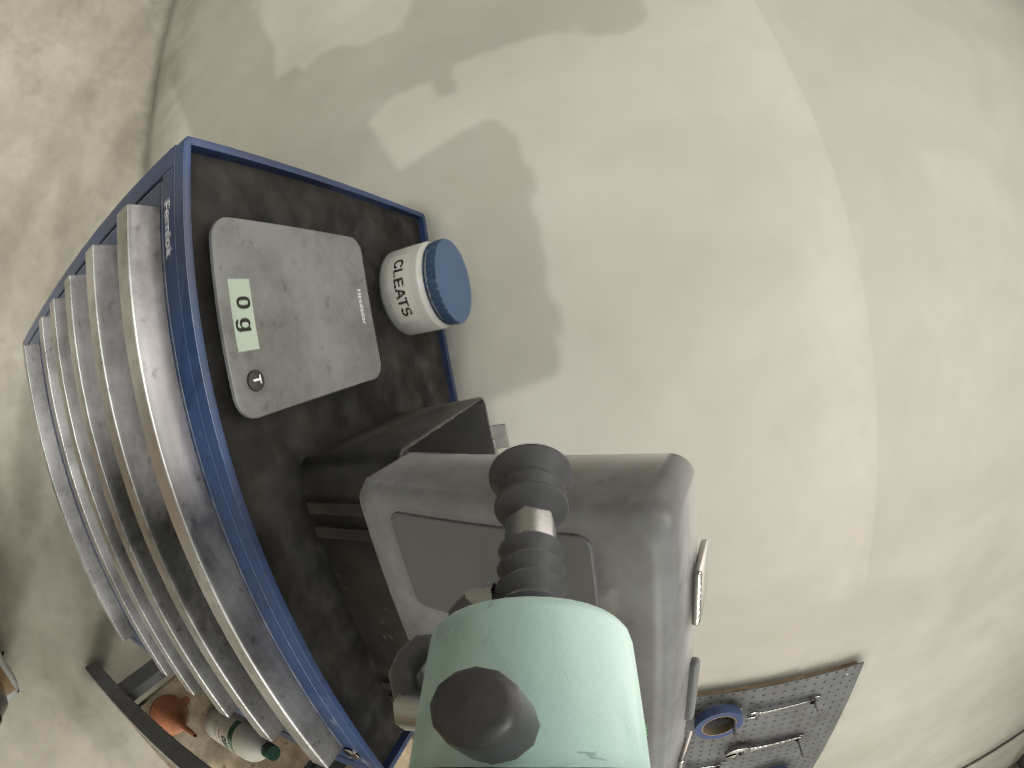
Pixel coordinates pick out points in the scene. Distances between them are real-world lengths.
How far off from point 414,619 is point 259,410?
0.663 feet

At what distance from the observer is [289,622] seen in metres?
0.289

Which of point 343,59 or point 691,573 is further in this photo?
point 343,59

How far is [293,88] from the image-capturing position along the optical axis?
2.254ft

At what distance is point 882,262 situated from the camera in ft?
1.580

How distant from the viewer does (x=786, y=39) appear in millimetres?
442

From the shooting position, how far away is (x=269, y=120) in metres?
0.716

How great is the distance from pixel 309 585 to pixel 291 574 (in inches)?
1.04

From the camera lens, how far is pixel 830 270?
1.686ft

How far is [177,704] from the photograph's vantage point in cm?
55.3

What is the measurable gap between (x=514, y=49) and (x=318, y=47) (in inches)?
18.42

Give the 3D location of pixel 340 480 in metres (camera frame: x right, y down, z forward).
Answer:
(-0.147, 0.083, 0.337)

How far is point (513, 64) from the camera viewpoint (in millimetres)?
577

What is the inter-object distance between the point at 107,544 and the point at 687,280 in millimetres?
902

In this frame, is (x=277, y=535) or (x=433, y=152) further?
(x=433, y=152)

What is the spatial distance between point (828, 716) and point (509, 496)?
1.226 metres

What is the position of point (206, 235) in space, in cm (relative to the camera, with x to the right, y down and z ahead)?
(-25.2, -12.3, 27.1)

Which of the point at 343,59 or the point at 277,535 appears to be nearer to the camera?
the point at 277,535

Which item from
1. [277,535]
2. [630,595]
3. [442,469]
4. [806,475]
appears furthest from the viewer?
[806,475]

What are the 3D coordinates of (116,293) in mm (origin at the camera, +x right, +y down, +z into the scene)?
(-379, -87, 273)

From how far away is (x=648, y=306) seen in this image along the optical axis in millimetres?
605

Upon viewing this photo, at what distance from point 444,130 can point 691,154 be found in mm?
408

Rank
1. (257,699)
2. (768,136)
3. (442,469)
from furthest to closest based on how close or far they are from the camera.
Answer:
(768,136)
(257,699)
(442,469)
